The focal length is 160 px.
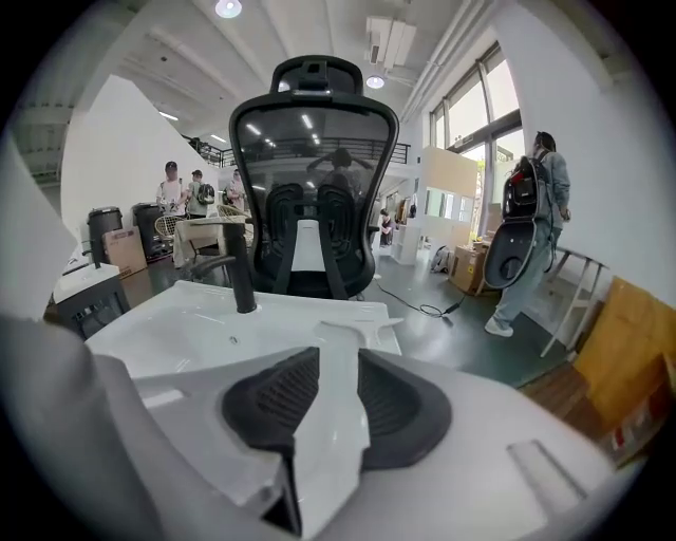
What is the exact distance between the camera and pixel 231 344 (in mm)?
240

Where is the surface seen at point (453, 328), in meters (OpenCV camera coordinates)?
(0.872, 0.452, 1.033)

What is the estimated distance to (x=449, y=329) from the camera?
1025 millimetres

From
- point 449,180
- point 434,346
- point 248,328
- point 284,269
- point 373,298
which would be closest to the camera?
point 248,328

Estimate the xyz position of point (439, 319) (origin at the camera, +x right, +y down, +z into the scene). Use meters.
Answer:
(0.813, 0.411, 1.144)

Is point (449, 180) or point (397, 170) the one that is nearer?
point (449, 180)

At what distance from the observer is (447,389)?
0.167 ft

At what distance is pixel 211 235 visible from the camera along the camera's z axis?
114.3 centimetres

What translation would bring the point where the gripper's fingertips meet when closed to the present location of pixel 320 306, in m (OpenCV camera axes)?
(-0.037, 0.033, 0.248)

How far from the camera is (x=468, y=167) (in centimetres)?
196.5

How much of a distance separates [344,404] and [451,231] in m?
2.994

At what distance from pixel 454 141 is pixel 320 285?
16.133ft

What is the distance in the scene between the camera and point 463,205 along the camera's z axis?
7.474 feet

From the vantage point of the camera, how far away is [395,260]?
278.2cm

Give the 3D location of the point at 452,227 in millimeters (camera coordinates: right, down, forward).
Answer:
(1908, -702, 2333)

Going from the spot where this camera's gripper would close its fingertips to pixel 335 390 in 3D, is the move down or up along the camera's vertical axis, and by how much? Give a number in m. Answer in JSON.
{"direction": "down", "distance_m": 0.106}

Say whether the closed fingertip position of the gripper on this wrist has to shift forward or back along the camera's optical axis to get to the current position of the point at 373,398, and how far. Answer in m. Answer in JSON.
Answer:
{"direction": "back", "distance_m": 0.024}

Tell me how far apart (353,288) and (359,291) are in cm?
3.1

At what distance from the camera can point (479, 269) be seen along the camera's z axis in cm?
148.5

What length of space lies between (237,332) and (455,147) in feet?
16.033

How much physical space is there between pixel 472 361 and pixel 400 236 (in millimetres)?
2174

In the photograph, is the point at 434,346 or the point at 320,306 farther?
the point at 434,346

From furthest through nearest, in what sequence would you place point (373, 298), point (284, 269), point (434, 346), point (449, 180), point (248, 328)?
point (449, 180) > point (373, 298) > point (434, 346) > point (284, 269) > point (248, 328)

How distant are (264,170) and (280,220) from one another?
6.80 inches

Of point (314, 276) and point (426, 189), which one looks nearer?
point (314, 276)

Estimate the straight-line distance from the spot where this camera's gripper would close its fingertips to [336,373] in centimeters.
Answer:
13.8

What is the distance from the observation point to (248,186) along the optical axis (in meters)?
0.446
